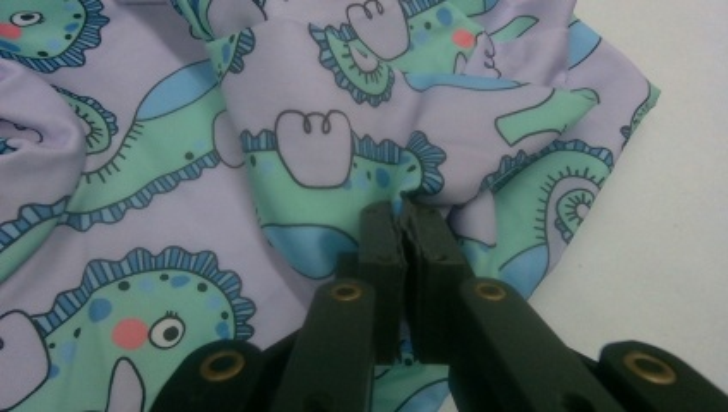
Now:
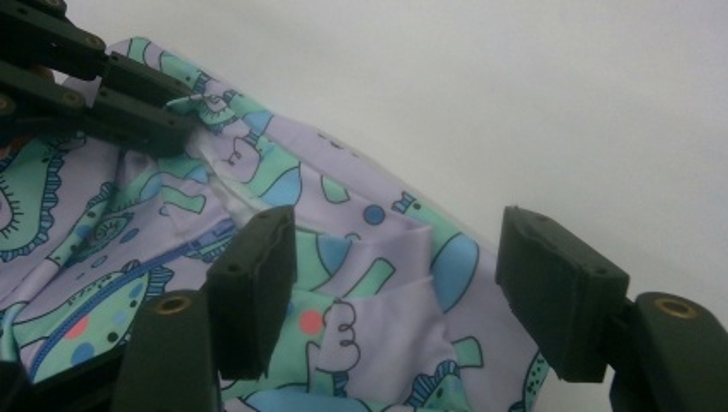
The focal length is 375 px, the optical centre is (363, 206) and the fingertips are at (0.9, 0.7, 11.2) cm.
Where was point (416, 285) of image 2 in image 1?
[558, 32]
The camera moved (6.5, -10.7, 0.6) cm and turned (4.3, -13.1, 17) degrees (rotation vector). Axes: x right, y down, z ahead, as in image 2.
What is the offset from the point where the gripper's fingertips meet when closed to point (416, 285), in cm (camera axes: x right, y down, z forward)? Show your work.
Same point in image 1: (558, 32)
Lens distortion: small
With the camera's turn undone = (558, 32) rotated by (-4.3, 13.1, -17) degrees = (605, -24)
Disparity in y = -24 − 285 = -309 px
Pixels from centre = -24 − 206 = -230 px
Depth = (focal length × move down − pixels from centre × move ahead) / disparity = (375 × (-10.7) − (-230) × 0.6) / (-309) = (-4012.5 − (-138)) / (-309) = -3874.5 / (-309) = 12.5 cm
Right of the camera = (x − centre x) × depth / focal length = (416 − 363) × 12.5 / 375 = 1.8 cm
Down from the camera = (y − centre y) × depth / focal length = (285 − 206) × 12.5 / 375 = 2.6 cm
From the fingertips = (right, down, depth) − fingertips = (1.8, 2.6, 12.5) − (0.9, 0.7, 11.2) = (0.9, 1.9, 1.3) cm
Between the fingers? no
